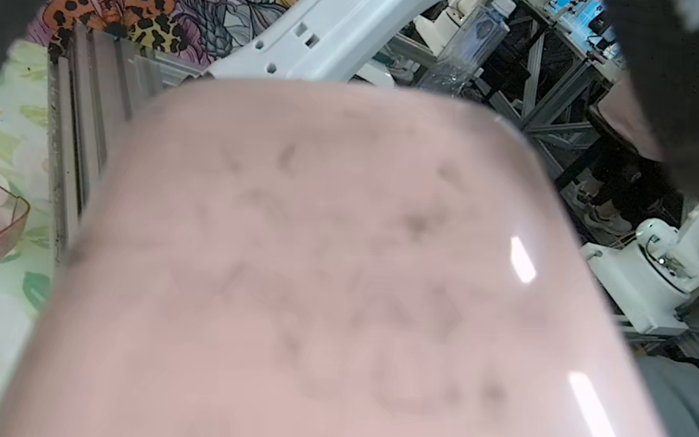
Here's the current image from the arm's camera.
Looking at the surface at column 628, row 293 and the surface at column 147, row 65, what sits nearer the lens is the surface at column 147, row 65.
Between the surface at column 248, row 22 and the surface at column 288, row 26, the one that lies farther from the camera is the surface at column 248, row 22.
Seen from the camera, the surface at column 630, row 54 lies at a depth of 6.7 centimetres.
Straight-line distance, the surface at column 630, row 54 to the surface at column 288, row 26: 28.8 centimetres.
